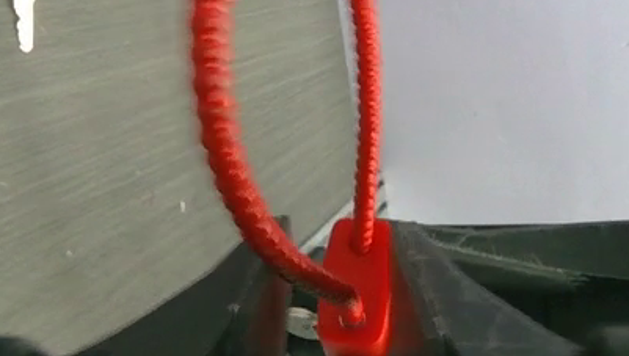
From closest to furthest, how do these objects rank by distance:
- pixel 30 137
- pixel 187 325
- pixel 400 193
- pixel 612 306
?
pixel 187 325
pixel 612 306
pixel 30 137
pixel 400 193

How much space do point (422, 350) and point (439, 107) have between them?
2.453 ft

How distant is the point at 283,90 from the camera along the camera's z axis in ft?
2.104

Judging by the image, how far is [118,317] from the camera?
1.413ft

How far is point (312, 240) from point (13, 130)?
37.5 centimetres

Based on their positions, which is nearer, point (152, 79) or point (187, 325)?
point (187, 325)

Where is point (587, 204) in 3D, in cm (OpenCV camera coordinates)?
(32.4, 3.1, 78.7)

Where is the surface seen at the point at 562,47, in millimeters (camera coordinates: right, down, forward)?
(278, -146, 739)

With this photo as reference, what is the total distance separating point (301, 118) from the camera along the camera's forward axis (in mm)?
677

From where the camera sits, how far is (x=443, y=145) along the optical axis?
0.827 m

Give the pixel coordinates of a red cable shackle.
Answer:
(218, 83)

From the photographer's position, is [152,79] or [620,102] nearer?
[152,79]

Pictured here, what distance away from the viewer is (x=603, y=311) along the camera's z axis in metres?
0.226

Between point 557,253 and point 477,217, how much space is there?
2.115 ft

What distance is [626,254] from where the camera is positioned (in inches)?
8.48

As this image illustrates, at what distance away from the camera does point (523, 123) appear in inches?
30.80

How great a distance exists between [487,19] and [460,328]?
72.8 centimetres

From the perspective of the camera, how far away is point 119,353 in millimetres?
72
